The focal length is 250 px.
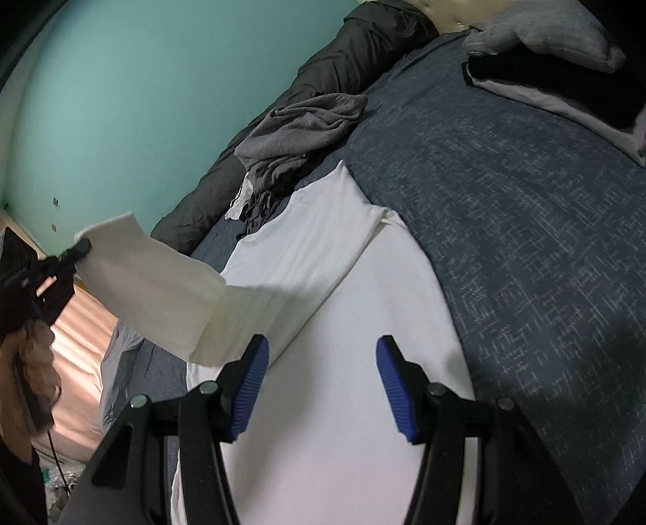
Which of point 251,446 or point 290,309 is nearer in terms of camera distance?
point 251,446

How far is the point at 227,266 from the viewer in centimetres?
53.6

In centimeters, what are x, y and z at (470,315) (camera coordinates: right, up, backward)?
(9.6, -2.5, -13.9)

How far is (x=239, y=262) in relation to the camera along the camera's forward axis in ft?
1.638

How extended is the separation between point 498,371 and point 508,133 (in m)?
0.231

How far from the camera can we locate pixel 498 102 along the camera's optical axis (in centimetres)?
19.8

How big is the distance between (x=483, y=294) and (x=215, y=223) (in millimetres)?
920

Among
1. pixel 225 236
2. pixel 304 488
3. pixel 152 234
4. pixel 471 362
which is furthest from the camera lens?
pixel 152 234

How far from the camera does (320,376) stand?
0.686 feet

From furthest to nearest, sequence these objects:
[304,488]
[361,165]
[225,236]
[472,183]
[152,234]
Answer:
[152,234]
[225,236]
[361,165]
[472,183]
[304,488]

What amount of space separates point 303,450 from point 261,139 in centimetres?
59.2

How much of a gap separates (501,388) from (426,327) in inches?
2.77

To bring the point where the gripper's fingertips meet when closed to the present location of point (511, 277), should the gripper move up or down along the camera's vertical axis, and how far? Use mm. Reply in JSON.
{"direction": "up", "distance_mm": 36}

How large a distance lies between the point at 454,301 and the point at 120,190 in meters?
1.487

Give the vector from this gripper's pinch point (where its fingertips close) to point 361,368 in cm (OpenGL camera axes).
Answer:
(2.9, -3.5, -5.3)

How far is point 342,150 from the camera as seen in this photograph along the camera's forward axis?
1.491 ft

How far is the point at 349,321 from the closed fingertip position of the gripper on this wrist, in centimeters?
9.6

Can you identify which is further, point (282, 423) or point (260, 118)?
point (260, 118)

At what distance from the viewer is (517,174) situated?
0.150 metres

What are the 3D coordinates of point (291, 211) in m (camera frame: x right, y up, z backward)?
(-0.058, 0.123, -0.455)

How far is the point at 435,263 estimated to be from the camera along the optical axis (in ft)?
0.606

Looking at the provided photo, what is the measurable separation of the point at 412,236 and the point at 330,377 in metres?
0.144

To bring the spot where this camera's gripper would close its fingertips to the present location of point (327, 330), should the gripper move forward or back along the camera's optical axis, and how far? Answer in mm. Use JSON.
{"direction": "forward", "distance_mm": 106}

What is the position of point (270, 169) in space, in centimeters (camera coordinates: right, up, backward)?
(-12.3, 25.6, -54.1)

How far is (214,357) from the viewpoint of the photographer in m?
0.361

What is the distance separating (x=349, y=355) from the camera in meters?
0.200

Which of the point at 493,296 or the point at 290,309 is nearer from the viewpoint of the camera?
the point at 493,296
